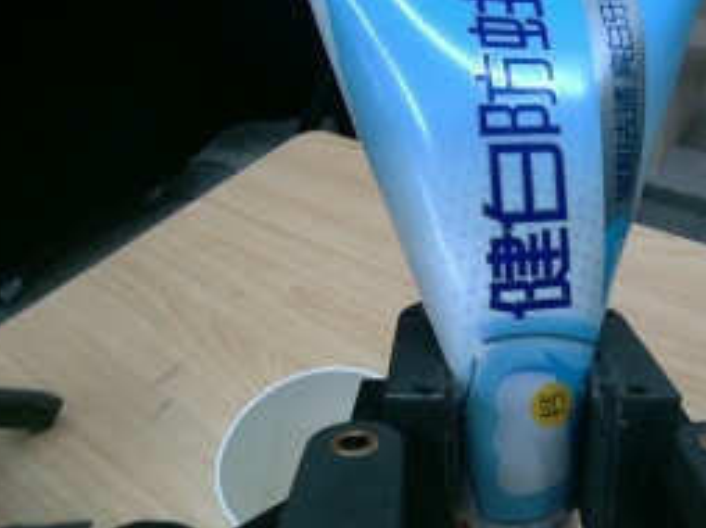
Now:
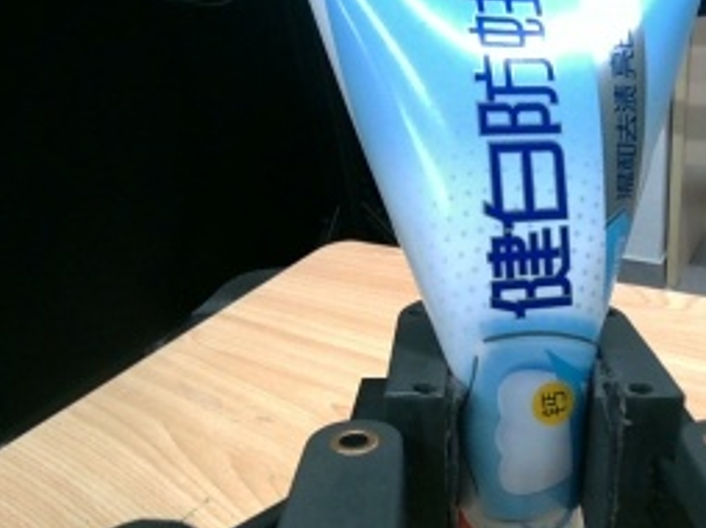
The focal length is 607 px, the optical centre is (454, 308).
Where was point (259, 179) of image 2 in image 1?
[251, 27]
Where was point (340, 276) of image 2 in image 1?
[308, 167]
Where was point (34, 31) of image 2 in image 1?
out of view
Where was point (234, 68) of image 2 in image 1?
out of view
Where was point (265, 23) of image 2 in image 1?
out of view
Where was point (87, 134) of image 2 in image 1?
out of view
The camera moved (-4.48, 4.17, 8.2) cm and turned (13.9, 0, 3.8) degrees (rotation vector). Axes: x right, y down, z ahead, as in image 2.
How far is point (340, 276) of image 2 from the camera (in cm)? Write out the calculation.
Same point in image 1: (308, 167)
Lens distortion: small
Without the rotation = (308, 167) rotated by (-13.9, 0, -3.8) degrees = (308, 326)
Disparity in y = 326 − 276 = 50 px
Pixels from centre = 326 − 308 = 18 px
Depth = (focal length × move down − pixels from centre × move ahead) / disparity = (607 × 4.17 − 18 × 8.2) / 50 = (2531.19 − 147.6) / 50 = 2383.59 / 50 = 47.7 cm
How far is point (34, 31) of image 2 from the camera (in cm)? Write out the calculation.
Same point in image 1: out of view, so can't triangulate
Depth ≈ 105.5 cm
